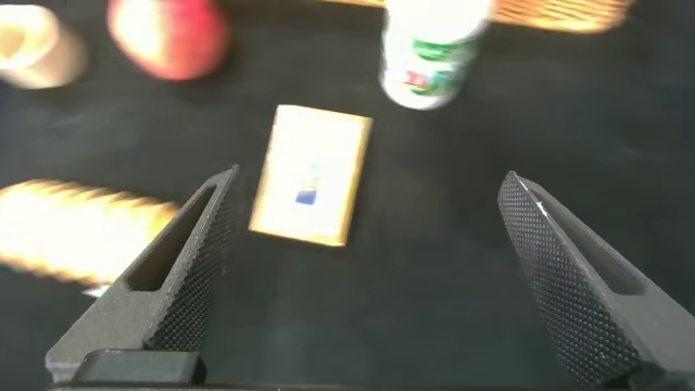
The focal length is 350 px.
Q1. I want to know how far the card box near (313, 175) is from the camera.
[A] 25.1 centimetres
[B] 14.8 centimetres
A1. [A] 25.1 centimetres

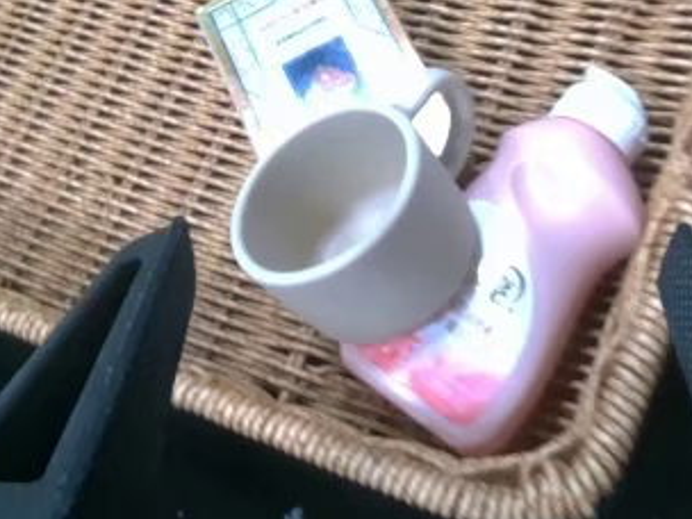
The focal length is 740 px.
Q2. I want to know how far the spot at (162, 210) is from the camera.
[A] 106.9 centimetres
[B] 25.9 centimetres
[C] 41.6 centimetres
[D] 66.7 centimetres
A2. [B] 25.9 centimetres

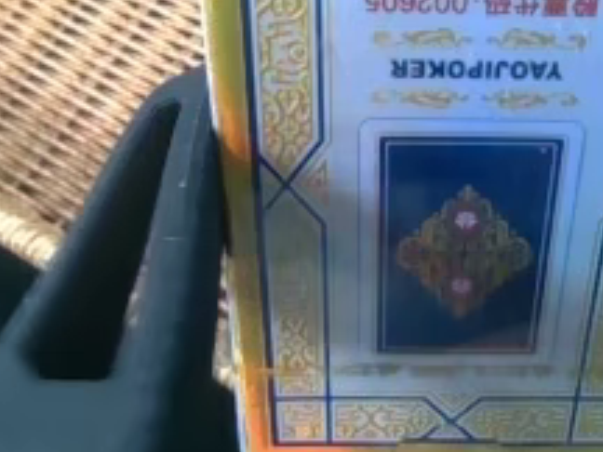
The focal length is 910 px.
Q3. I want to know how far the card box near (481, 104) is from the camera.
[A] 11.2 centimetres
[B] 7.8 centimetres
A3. [A] 11.2 centimetres

